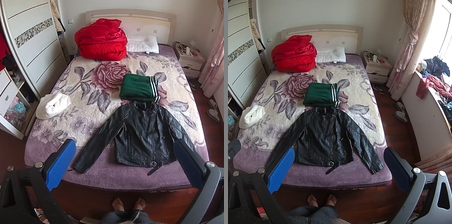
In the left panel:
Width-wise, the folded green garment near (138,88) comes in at 10.4 inches.
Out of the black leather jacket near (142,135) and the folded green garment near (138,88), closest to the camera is the black leather jacket.
